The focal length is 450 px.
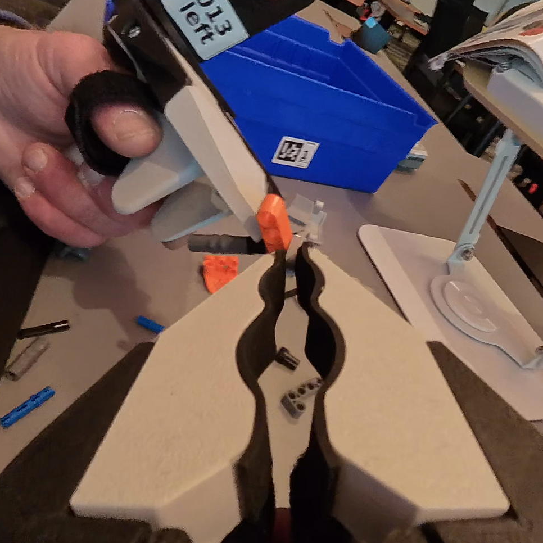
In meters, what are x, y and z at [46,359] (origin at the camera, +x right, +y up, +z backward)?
(-0.110, -0.045, -0.225)

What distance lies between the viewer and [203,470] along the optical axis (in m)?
0.067

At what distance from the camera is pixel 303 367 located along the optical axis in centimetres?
28.8

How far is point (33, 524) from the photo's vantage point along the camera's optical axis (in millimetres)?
61

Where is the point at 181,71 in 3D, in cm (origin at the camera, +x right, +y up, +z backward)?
(-3.3, 7.3, -17.6)

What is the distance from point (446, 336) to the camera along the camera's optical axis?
0.374 metres

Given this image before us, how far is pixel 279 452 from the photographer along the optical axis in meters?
0.235

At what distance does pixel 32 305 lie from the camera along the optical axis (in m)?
0.245

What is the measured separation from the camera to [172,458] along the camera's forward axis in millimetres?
69

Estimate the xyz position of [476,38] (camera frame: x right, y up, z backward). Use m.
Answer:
(0.177, 0.197, -0.394)

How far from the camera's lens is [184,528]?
0.206ft

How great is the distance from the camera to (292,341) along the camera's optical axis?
0.302 metres
